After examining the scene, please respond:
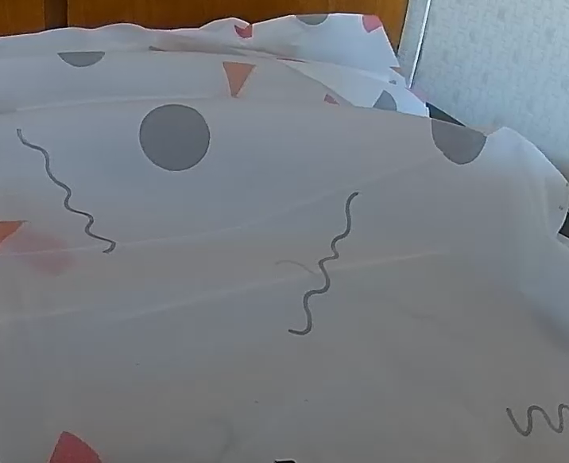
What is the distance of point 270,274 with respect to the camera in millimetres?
183

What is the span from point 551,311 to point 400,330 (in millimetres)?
92

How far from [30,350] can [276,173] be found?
12.7 cm

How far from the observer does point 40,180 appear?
0.202m

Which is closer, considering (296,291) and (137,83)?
(296,291)

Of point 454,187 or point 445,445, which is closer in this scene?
point 445,445

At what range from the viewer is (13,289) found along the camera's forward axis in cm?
14.7

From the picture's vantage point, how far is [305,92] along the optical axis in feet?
1.079

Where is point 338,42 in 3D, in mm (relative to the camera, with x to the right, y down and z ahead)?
(50, -149, 369)

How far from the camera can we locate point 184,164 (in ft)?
0.684

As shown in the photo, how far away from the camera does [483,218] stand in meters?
0.225

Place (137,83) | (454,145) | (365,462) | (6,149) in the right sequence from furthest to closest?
(137,83) → (454,145) → (6,149) → (365,462)

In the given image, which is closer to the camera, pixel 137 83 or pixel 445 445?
pixel 445 445

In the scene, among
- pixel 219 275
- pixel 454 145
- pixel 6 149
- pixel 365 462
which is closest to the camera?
pixel 365 462

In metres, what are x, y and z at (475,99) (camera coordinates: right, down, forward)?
(0.214, -0.147, 0.492)

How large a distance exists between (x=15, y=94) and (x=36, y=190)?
0.290 feet

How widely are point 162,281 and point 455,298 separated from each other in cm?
12.2

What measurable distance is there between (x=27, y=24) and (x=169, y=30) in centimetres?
11.9

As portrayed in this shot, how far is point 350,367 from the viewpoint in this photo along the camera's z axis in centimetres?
15.6

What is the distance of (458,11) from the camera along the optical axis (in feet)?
1.597

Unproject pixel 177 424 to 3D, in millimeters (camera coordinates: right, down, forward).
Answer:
(-28, 52, 122)

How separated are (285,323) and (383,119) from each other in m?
0.110

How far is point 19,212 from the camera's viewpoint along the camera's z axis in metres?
0.186
